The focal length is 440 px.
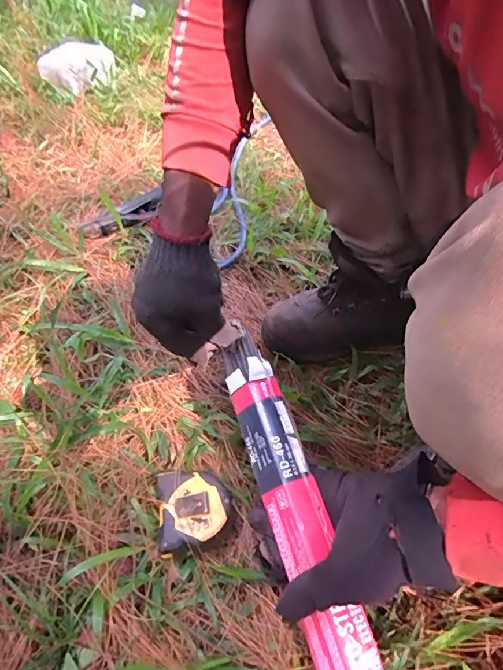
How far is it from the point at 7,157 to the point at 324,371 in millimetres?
923

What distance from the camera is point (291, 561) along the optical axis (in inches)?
15.05

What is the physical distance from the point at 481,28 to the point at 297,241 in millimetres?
570

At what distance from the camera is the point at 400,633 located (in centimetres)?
39.3

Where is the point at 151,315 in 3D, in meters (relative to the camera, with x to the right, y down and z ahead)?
(-0.098, -0.019, 0.435)

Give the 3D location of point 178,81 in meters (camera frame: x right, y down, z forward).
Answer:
(-0.064, -0.224, 0.399)

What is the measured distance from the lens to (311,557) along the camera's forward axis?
37.2 cm

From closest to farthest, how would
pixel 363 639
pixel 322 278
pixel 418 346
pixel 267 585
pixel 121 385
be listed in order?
pixel 418 346, pixel 363 639, pixel 267 585, pixel 121 385, pixel 322 278

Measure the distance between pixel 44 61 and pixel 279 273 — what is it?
1122mm

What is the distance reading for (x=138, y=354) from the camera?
2.034 feet

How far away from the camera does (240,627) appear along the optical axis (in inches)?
15.71

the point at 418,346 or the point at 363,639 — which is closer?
the point at 418,346

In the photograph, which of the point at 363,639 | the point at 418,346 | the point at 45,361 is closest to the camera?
the point at 418,346

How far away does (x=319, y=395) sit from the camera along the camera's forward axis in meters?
0.563

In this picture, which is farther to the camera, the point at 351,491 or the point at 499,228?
the point at 351,491

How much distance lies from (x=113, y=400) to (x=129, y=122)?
85.6 centimetres

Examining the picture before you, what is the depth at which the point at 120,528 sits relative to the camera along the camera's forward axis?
460 millimetres

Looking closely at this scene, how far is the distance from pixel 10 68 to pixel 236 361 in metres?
1.430

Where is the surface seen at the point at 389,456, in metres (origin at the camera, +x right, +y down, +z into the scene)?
(0.164, 0.145, 0.522)

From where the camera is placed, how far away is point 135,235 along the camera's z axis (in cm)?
81.8

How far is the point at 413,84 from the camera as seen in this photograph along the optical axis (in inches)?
14.30

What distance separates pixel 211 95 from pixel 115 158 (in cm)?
73.0

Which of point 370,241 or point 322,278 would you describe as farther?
point 322,278
